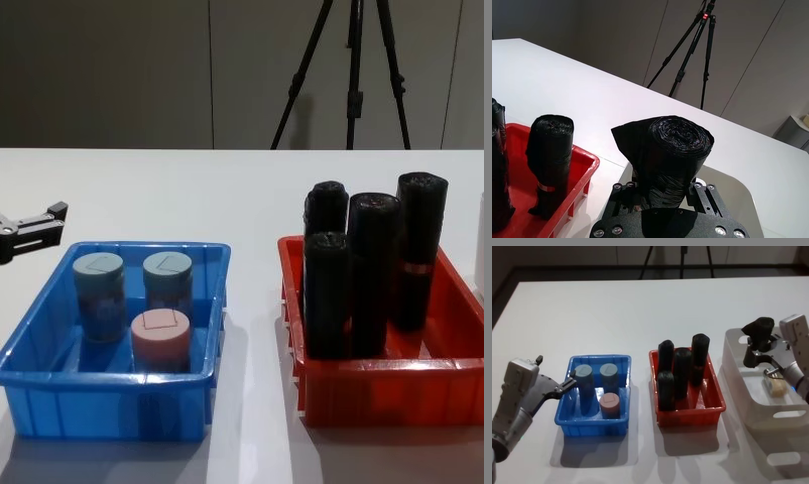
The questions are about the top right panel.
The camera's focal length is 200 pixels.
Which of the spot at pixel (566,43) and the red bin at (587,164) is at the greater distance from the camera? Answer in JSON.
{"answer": "spot at pixel (566,43)"}
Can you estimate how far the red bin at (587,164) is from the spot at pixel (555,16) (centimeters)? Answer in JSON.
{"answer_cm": 202.0}
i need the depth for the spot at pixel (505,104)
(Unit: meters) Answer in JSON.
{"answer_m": 0.529}
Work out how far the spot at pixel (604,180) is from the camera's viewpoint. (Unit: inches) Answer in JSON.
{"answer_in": 15.9}
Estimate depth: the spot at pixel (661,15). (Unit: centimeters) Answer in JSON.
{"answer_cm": 218.8}
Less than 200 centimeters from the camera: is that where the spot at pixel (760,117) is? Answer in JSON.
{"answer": false}
